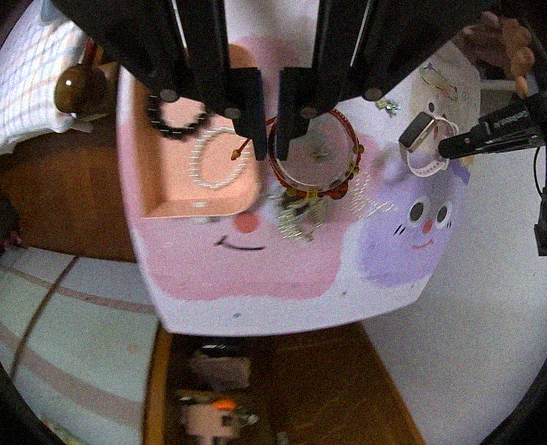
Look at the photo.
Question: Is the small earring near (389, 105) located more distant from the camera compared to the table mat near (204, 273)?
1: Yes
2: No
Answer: 2

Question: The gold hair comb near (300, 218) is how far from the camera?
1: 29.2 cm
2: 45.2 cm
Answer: 1

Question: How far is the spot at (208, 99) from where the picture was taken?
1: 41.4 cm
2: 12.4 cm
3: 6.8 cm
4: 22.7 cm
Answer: 3

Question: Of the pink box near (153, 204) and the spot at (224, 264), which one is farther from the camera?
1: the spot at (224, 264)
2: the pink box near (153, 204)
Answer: 1

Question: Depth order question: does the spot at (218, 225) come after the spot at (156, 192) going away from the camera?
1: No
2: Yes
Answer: 2

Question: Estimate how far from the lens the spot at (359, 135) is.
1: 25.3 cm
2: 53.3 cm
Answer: 1

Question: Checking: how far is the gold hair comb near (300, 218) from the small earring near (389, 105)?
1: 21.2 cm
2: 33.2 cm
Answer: 1

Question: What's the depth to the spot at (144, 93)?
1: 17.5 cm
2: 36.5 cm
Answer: 1

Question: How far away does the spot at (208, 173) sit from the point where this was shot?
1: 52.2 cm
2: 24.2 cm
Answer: 2

